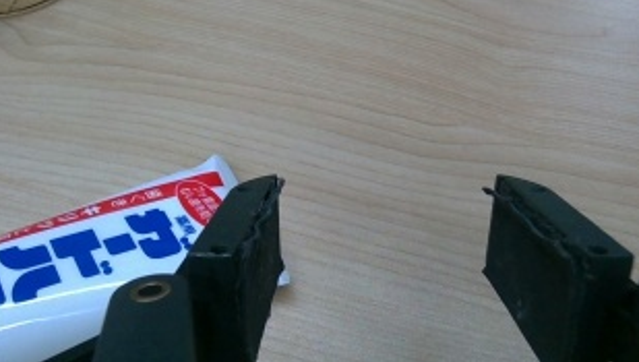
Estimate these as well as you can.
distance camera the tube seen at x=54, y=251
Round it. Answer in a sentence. In camera coordinates, the tube seen at x=54, y=251 has a depth of 5 inches.
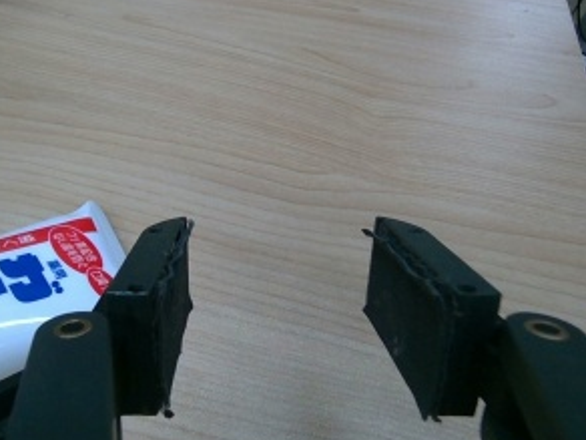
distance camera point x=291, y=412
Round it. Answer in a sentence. In camera coordinates, point x=291, y=412 has a depth of 5 inches.
